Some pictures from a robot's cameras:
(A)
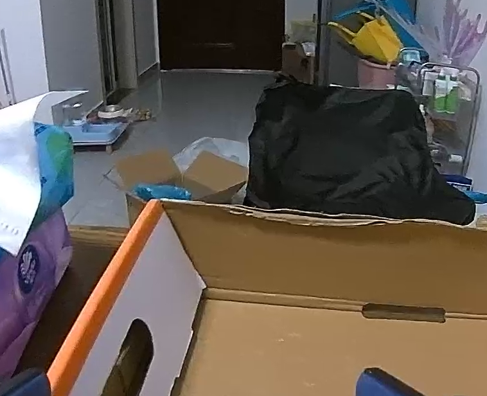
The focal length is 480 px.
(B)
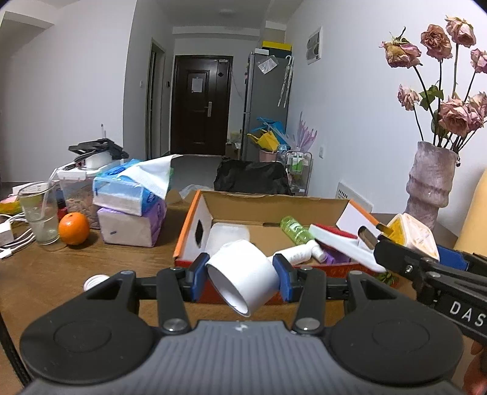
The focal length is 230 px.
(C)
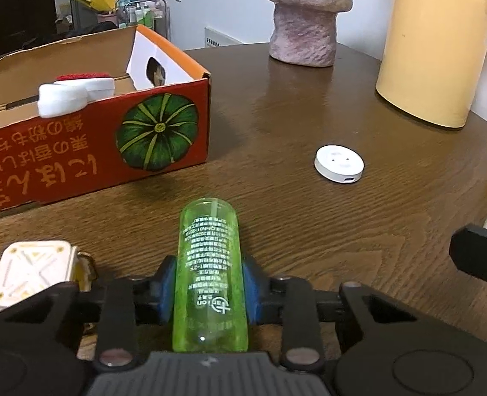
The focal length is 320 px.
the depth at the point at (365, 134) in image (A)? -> Approx. 4.2 ft
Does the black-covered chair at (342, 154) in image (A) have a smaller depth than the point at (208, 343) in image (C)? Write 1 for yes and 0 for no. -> 0
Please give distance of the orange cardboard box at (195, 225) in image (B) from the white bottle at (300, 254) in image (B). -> Approx. 0.5 ft
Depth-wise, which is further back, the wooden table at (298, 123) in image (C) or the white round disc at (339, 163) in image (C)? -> The wooden table
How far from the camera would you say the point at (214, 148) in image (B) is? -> Approx. 15.0 ft
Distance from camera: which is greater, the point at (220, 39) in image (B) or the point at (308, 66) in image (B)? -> The point at (220, 39) in image (B)
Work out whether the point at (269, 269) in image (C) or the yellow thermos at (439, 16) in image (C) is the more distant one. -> The yellow thermos at (439, 16) in image (C)
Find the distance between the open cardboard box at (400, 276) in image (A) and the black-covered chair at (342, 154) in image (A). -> Approx. 3.4 ft
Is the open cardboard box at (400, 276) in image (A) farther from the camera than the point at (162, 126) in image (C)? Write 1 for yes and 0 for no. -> 1
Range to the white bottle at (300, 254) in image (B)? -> Approx. 1.1 ft
